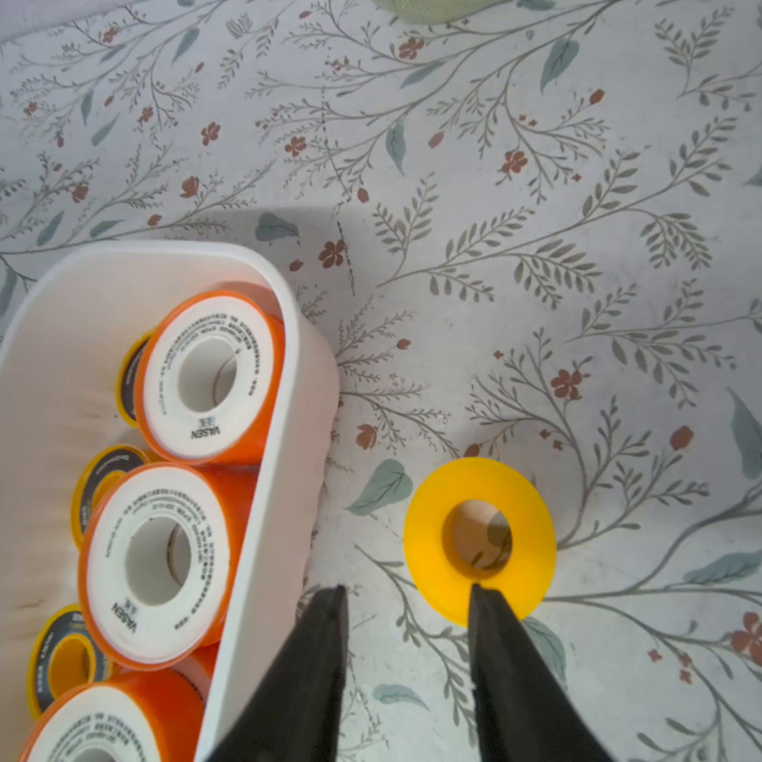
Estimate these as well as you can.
Working up from the photo's lower edge, would the orange spool seen at x=214, y=350 be met later than the yellow sealing tape spool seen at x=463, y=480?
A) yes
B) no
A

Is it wrong to say the yellow sealing tape spool seen at x=463, y=480 isn't to the right of the orange spool seen at x=214, y=350?
A) yes
B) no
A

When passing the yellow sealing tape spool seen at x=463, y=480 over to the orange spool seen at x=214, y=350, does the object travel rightward in the photo?
A) no
B) yes
A

If the photo were a map with north at the top, would the yellow sealing tape spool seen at x=463, y=480 be south of the orange spool seen at x=214, y=350?
A) yes
B) no
A

